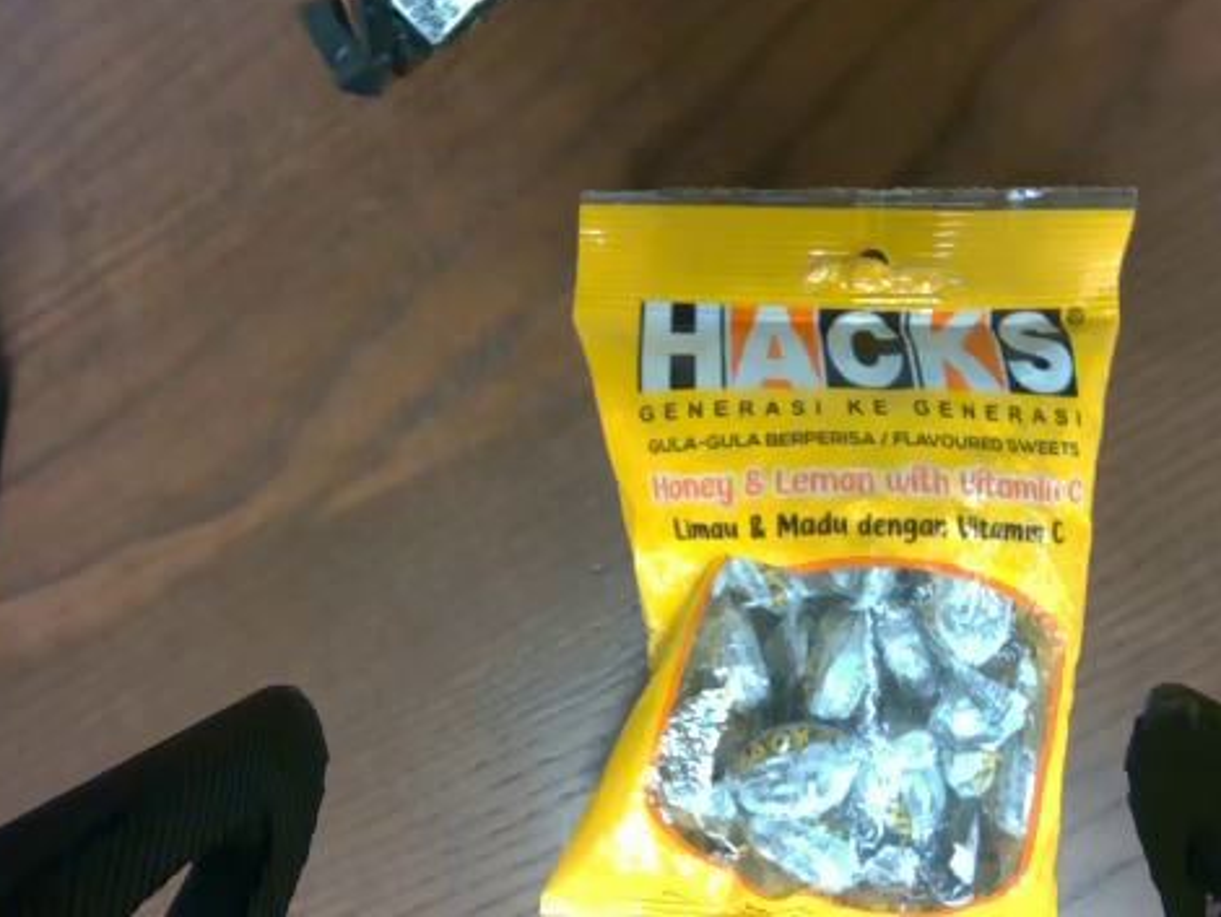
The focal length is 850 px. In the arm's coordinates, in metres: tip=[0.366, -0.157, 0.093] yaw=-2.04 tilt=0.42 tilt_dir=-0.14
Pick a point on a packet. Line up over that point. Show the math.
Packet: pixel (848, 344)
Where the gripper would land: (770, 612)
Error right in the image ≈ 0.015 m
Error up in the image ≈ 0.052 m
Image right, in the arm's axes = (cos(yaw), sin(yaw)) = (cos(-2.04), sin(-2.04)) = (-0.452, -0.892)
Image up, in the arm's axes = (-sin(yaw), cos(yaw)) = (0.892, -0.452)
Move = error right × image right + error up × image up = 0.015 × (-0.452, -0.892) + 0.052 × (0.892, -0.452) = (0.040, -0.037) m
Goal = tip + move = (0.366, -0.157) + (0.040, -0.037) = (0.406, -0.194) m
Distance to move = √(0.040² + (-0.037)²) = 0.054 m
Lined up to begin with (within 0.02 m)? 0.054 ≥ 0.02, so no
